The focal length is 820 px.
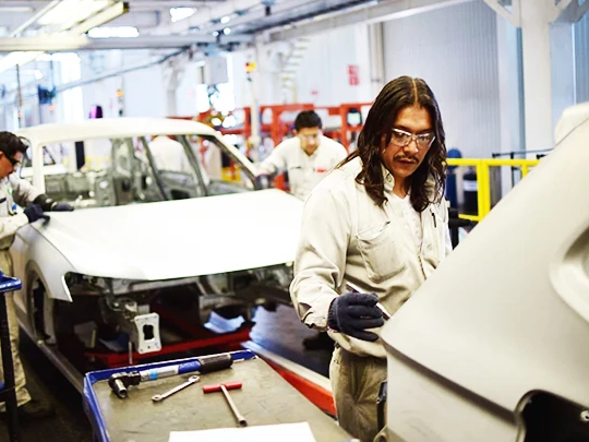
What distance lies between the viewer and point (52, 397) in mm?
5364

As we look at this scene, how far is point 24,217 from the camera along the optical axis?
521 centimetres

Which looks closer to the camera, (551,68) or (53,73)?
(551,68)

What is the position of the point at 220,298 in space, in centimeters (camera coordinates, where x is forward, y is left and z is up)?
(559, 50, -53)

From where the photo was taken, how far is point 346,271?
7.97 ft

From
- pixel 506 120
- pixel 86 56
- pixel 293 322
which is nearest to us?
pixel 293 322

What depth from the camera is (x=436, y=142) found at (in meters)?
2.44

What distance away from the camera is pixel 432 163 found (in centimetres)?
251

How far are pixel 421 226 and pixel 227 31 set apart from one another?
506 inches

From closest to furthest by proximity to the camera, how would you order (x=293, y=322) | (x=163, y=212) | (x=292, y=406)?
(x=292, y=406) < (x=163, y=212) < (x=293, y=322)

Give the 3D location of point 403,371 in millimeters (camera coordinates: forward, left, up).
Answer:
(1691, -221, -307)

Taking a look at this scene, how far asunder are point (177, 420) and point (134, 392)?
0.95 ft

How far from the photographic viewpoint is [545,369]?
1.33 m

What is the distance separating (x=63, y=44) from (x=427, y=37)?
6269 mm

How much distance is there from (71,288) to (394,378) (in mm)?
3803

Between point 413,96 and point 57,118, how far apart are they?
32.2 metres

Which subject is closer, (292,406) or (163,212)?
(292,406)

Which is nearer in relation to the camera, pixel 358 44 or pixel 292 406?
pixel 292 406

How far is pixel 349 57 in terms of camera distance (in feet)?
53.2

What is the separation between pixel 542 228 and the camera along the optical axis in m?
1.40

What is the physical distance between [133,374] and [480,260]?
4.42ft

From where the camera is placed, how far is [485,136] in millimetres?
13235

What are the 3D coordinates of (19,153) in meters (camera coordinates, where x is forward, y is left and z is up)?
(5.07, 1.71, 0.42)
